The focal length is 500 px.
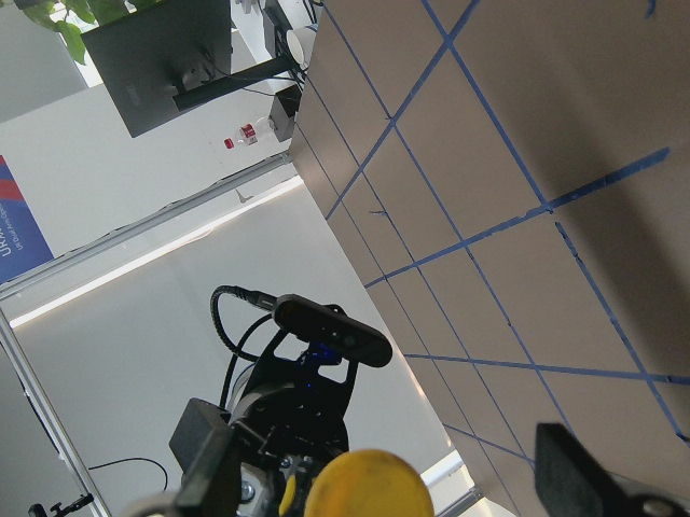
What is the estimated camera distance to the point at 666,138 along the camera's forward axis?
0.434m

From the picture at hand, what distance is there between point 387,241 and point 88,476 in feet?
3.220

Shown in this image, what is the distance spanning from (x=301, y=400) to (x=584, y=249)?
42.7cm

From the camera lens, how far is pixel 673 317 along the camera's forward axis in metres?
0.526

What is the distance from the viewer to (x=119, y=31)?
984 millimetres

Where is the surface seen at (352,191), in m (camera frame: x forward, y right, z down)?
(1.220, 0.012, -0.164)

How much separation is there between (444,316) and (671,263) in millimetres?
615

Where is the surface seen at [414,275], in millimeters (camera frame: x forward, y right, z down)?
(1123, 151, 37)

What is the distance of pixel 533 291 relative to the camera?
2.416 ft

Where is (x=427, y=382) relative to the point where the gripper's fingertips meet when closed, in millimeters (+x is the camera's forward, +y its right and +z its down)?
(1298, 221, 304)

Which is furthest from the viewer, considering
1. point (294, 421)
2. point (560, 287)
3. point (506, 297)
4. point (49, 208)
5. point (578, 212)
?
point (49, 208)

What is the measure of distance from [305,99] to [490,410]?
83.5 cm

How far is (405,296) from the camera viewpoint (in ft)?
4.087

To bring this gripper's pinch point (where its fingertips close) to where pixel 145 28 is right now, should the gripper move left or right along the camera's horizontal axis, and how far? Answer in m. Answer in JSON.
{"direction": "left", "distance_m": 0.423}

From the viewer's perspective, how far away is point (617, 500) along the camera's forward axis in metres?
0.109

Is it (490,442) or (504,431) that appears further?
(490,442)

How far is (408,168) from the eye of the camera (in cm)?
89.7

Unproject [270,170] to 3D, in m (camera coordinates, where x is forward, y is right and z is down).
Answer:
(1.532, -0.236, -0.269)

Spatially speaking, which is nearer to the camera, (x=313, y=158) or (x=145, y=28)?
(x=145, y=28)

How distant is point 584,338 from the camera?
68.1 cm

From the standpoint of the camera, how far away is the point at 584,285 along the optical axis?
630mm

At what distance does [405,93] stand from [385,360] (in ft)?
1.750

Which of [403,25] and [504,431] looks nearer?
[403,25]

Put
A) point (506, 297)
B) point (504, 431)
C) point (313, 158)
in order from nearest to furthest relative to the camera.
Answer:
1. point (506, 297)
2. point (504, 431)
3. point (313, 158)

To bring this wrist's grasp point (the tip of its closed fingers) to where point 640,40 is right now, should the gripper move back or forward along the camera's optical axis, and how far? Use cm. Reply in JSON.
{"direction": "forward", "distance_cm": 25.1}

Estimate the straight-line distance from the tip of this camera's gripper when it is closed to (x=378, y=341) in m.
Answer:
0.199

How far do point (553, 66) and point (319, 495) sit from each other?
1.621 ft
